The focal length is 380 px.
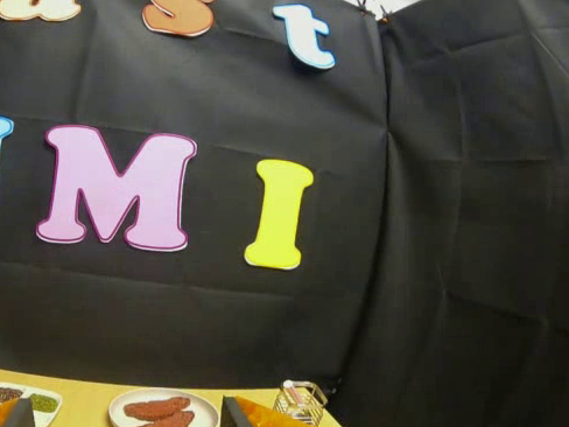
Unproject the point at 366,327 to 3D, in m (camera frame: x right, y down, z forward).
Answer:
(0.268, 0.370, 1.095)

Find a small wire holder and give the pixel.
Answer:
(302,399)

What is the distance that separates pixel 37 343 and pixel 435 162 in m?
1.161

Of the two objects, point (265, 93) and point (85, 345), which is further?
point (265, 93)

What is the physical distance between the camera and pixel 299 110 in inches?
40.03

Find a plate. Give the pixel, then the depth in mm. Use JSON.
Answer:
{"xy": [164, 418], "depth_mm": 551}

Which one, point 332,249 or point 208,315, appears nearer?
point 208,315

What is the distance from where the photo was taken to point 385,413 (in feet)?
3.094

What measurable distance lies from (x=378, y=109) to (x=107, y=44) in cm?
80.2

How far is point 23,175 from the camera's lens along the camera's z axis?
69.7cm

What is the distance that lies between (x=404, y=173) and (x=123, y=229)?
2.643 ft

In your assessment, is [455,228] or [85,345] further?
[455,228]

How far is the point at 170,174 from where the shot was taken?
0.850 meters

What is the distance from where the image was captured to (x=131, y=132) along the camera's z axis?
0.814m

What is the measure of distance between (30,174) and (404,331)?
1057 millimetres

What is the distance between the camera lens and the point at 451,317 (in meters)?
0.895

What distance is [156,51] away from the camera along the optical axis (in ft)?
2.789

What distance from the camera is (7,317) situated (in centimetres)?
66.1

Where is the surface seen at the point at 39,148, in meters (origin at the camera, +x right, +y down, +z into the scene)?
(-0.530, -0.183, 0.715)
